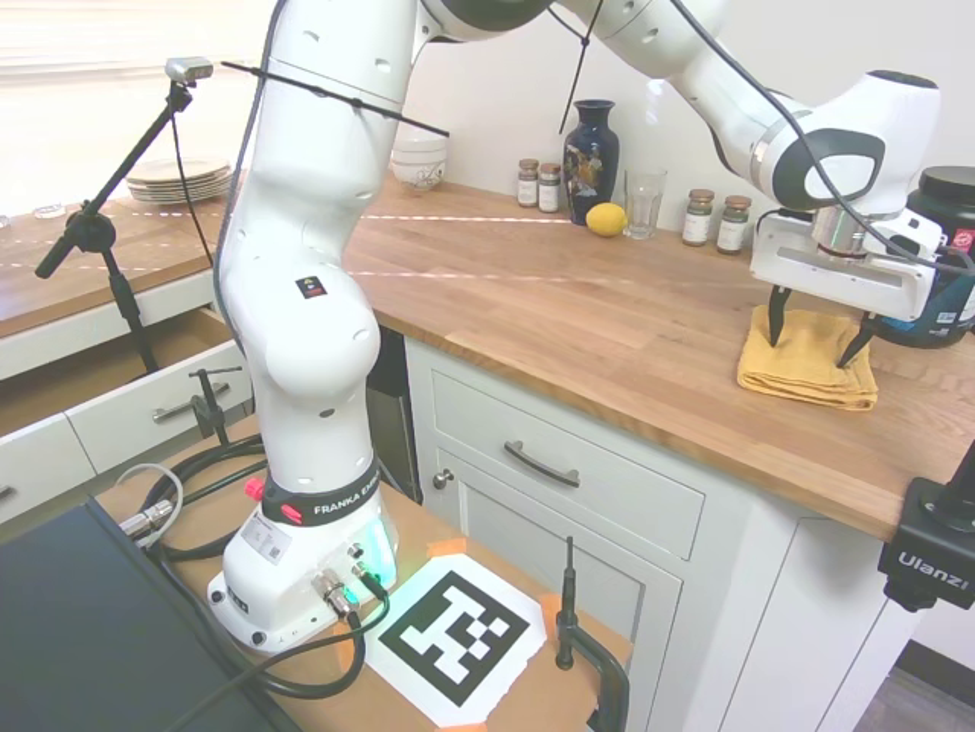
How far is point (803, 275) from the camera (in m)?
0.746
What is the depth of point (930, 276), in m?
0.651
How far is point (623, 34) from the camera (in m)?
0.516
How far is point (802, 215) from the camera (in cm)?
72.5
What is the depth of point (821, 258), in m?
0.724
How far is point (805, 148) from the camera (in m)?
0.589
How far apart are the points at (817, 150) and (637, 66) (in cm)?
19.9
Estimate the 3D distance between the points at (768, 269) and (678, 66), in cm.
33.2
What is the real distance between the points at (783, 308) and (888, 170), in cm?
21.7
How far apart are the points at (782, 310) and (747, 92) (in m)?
0.282
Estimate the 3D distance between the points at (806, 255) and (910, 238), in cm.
11.2
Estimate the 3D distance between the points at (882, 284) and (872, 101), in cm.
21.1
